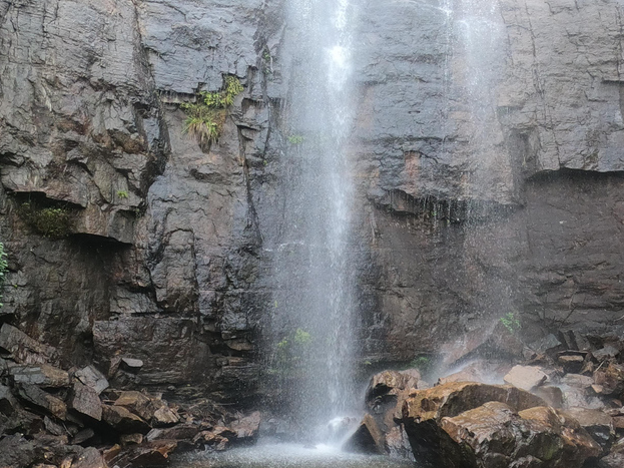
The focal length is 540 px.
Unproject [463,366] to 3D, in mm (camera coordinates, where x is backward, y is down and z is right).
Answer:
(-11947, 2953, 3379)

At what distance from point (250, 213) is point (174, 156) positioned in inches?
81.3

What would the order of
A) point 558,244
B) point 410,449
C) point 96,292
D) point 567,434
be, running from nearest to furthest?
point 567,434, point 410,449, point 96,292, point 558,244

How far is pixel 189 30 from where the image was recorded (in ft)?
41.6

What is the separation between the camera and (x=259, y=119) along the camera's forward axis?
41.2 ft

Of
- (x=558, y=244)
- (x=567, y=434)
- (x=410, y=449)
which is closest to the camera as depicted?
(x=567, y=434)

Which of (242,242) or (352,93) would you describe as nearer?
(242,242)

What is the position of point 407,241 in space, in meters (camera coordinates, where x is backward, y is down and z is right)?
(-12.74, 0.17, 2.26)

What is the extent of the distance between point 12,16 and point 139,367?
7380mm

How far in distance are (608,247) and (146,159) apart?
1070cm

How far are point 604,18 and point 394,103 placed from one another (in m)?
5.78

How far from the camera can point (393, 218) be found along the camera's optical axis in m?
12.8

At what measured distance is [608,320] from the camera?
491 inches

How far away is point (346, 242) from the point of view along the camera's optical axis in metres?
12.6

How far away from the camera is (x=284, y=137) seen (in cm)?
1293

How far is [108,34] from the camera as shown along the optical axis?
1167cm

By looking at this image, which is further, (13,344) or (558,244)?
(558,244)

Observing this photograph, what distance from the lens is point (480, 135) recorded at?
13126 millimetres

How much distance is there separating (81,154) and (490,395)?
867 cm

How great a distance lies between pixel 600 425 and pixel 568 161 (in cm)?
647

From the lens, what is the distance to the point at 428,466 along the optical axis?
27.6ft

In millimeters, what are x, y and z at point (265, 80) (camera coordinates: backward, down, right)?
(-13259, -3777, -1135)

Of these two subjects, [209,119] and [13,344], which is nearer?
[13,344]
